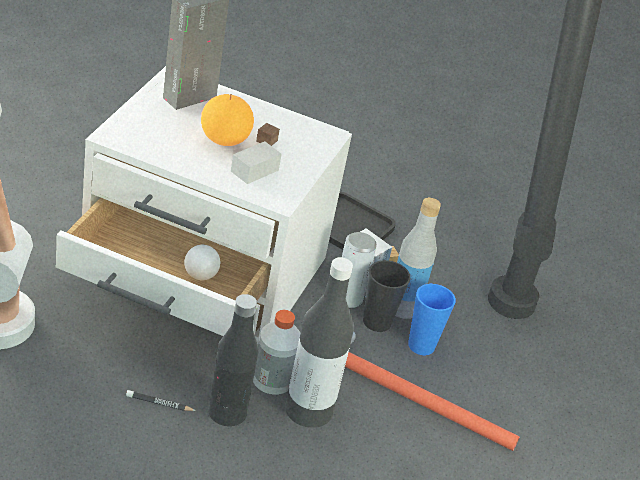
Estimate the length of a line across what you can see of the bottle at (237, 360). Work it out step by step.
Physical span ≈ 5.7 cm
Edge pixels: (217, 357), (255, 363)
Apparent span = sqrt((255 - 217)^2 + (363 - 357)^2) = 38 px
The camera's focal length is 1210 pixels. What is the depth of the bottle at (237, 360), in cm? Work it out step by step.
Distance from the camera = focal length * physical span / apparent span = 1210 * 5.7 / 38 = 181.5 cm
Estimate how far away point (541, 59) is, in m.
2.90
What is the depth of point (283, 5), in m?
2.90
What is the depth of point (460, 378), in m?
2.01
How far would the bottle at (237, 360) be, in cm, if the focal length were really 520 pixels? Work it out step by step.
Distance from the camera = focal length * physical span / apparent span = 520 * 5.7 / 38 = 78.0 cm
